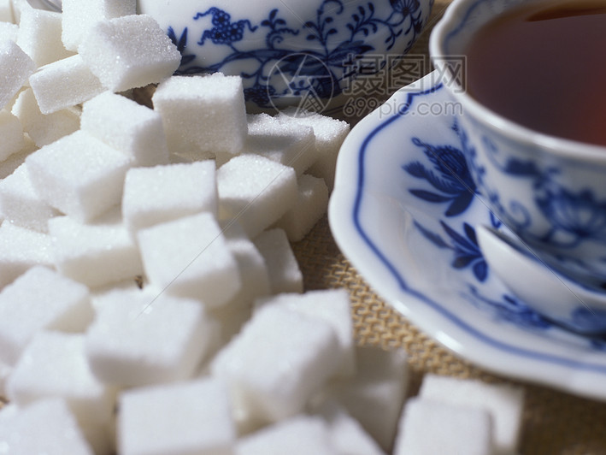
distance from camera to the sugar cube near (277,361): 25.8 centimetres
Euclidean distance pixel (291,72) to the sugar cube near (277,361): 9.7 centimetres
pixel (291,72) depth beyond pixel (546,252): 5.7 centimetres
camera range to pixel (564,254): 27.2 centimetres
